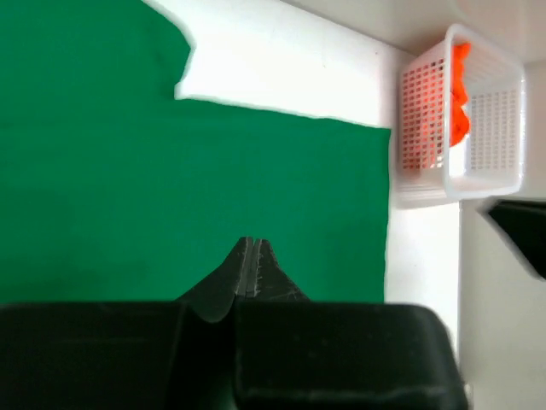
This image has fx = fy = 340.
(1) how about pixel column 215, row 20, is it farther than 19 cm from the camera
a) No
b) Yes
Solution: b
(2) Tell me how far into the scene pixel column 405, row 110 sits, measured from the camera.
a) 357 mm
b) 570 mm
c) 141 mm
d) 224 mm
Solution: b
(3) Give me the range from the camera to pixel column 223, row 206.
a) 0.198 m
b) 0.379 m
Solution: b
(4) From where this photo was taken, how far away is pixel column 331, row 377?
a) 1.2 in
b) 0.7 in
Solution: a
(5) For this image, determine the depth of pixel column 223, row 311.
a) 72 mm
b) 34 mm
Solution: a
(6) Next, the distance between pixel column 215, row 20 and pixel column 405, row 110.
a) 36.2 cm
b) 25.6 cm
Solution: a
